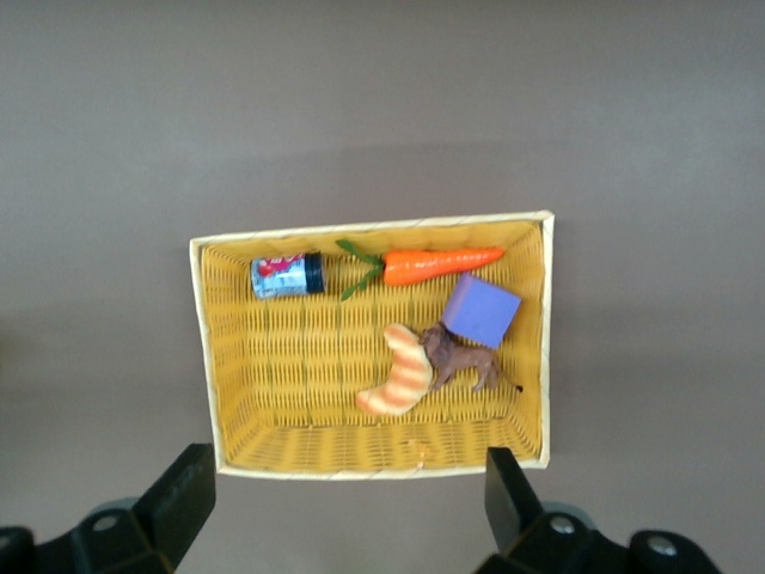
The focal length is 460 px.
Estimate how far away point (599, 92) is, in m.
0.519
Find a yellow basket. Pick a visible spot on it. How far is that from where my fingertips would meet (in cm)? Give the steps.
Where the fingertips would meet: at (355, 457), depth: about 16.4 cm
Yellow basket: at (291, 359), depth: about 57.7 cm
Forward = object depth - fingertip depth = 57.7 - 16.4 = 41.3 cm
Right of the fingertips: about -10.7 cm
Down from the fingertips: about 2.8 cm
Total distance = sqrt(forward^2 + right^2 + down^2) = sqrt(41.3^2 + (-10.7)^2 + 2.8^2) = 42.8 cm
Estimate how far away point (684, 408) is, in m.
0.568
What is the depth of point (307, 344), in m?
0.573
